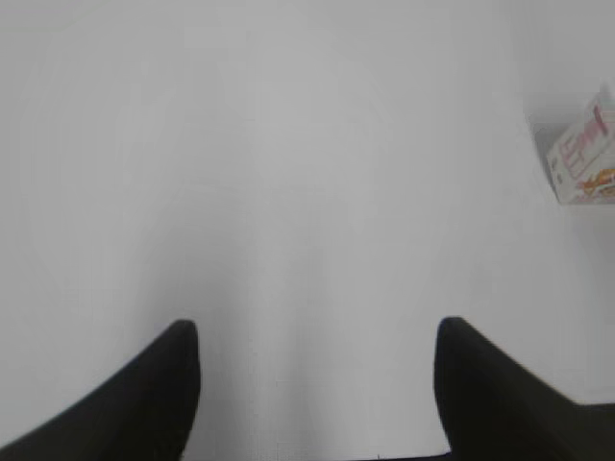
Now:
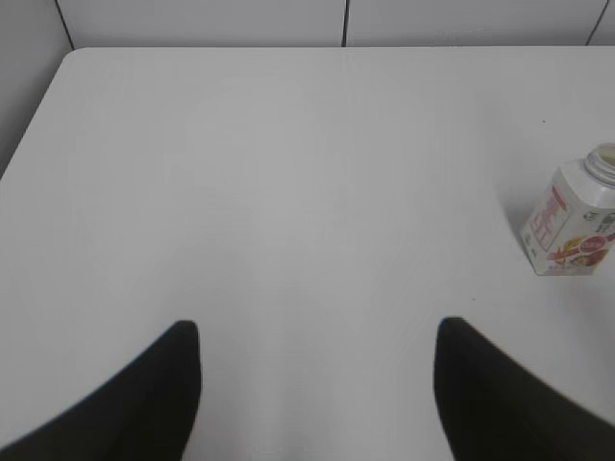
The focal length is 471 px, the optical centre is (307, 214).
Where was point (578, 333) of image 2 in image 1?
[597, 269]
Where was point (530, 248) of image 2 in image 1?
[556, 173]
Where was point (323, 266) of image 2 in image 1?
[326, 191]
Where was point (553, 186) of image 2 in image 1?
[596, 106]
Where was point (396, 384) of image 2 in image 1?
[400, 322]
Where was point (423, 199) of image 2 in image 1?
[440, 113]
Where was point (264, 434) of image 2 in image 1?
[262, 372]
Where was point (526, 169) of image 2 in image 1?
[559, 78]
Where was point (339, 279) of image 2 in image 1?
[343, 207]
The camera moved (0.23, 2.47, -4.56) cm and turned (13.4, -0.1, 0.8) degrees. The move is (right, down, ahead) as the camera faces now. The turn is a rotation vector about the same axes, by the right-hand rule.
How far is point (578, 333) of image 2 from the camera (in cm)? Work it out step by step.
In image 1: (597, 269)
Lens distortion: small
Corrected for the turn = (597, 269) rotated by (-13.4, 0.1, -0.8) degrees = (616, 382)
Parallax in y = 382 - 333 = 49 px
Pixels from centre = 382 - 214 = 168 px
Depth = (focal length * move down - pixels from centre * move ahead) / parallax = (471 * 2.47 - 168 * (-4.56)) / 49 = (1163.37 - (-766.08)) / 49 = 1929.45 / 49 = 39.4 cm
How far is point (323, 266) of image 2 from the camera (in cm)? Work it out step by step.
In image 1: (326, 191)
Lens distortion: small
Corrected for the turn = (326, 191) rotated by (-13.4, 0.1, -0.8) degrees = (328, 302)
Parallax in y = 302 - 266 = 36 px
Pixels from centre = 302 - 214 = 88 px
Depth = (focal length * move down - pixels from centre * move ahead) / parallax = (471 * 2.47 - 88 * (-4.56)) / 36 = (1163.37 - (-401.28)) / 36 = 1564.65 / 36 = 43.5 cm
